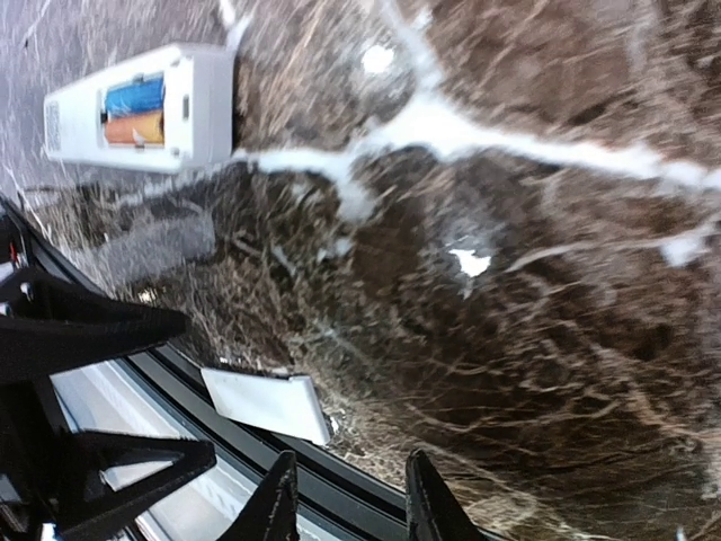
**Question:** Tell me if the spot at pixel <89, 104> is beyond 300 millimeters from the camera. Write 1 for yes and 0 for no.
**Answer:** 0

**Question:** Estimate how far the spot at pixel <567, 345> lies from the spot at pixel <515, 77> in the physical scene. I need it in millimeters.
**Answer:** ~57 millimeters

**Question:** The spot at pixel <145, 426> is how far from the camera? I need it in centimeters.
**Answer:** ~24 centimeters

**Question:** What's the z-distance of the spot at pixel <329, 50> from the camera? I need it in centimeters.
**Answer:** ~8 centimeters

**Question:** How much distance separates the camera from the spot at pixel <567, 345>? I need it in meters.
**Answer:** ~0.07 meters

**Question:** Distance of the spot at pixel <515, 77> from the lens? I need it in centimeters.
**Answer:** ~6 centimeters

